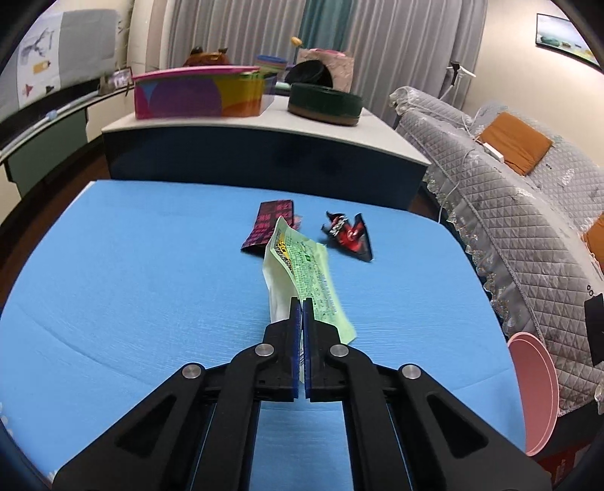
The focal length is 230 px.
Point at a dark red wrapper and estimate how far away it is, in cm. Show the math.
Position in the image: (351, 237)
Endpoints: (326, 213), (370, 243)
Span in the image = sqrt((370 - 326)**2 + (243 - 213)**2) = 53 px
True span ~ 6.8 cm
Depth = focal length * true span / span in the image = 230 * 6.8 / 53 = 29.5 cm
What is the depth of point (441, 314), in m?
0.236
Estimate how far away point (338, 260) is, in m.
0.273
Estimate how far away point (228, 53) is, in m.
1.428
